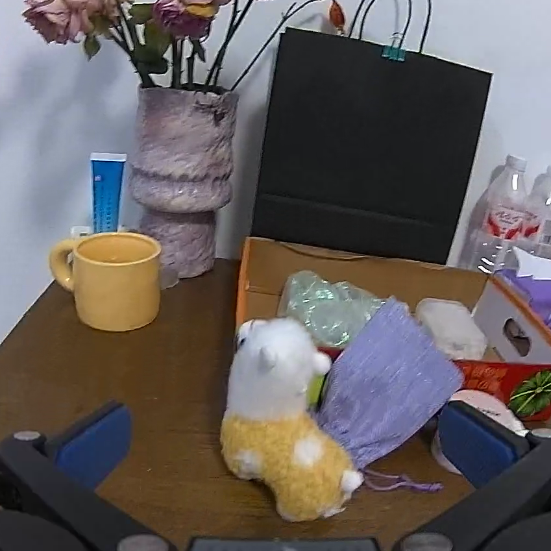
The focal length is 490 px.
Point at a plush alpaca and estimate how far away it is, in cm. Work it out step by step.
Location: (283, 420)
Edge pixels: (251, 320), (308, 520)
Apparent size = √((308 - 251)² + (520 - 320)²) = 208 px
Real size ≈ 13.8 cm
Depth = focal length · real size / apparent size = 490 · 13.8 / 208 = 32.5 cm
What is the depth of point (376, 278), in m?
0.606
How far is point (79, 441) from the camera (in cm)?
10.5
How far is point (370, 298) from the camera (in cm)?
53.3
